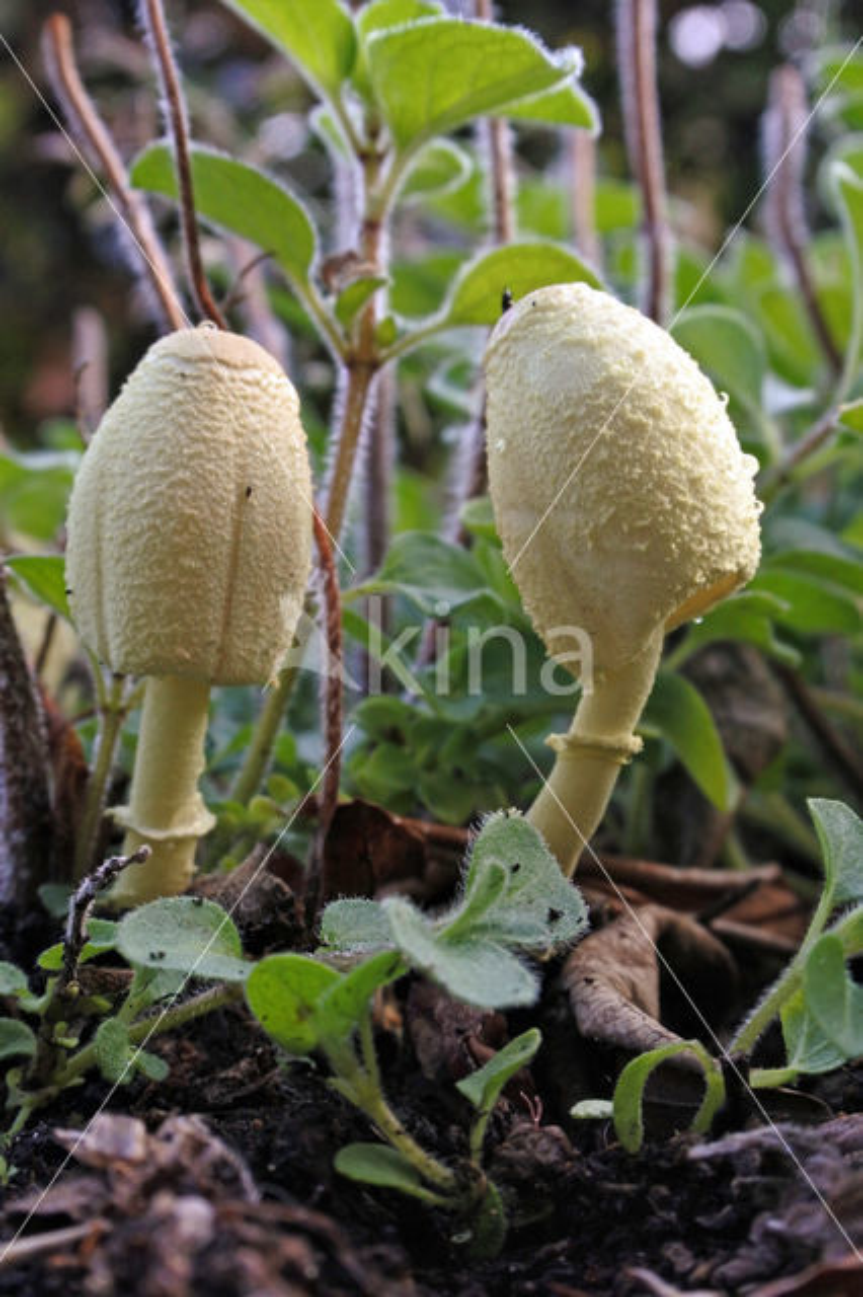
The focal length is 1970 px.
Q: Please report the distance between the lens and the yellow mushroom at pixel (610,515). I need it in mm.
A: 224 mm
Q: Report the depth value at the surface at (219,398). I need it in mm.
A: 234 mm
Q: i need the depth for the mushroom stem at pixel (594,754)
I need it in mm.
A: 244 mm
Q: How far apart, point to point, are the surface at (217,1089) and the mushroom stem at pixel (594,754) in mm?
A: 61 mm
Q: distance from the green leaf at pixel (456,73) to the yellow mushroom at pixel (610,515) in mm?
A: 69 mm
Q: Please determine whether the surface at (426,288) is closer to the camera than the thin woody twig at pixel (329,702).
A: No
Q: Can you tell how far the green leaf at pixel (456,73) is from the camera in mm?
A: 255 mm
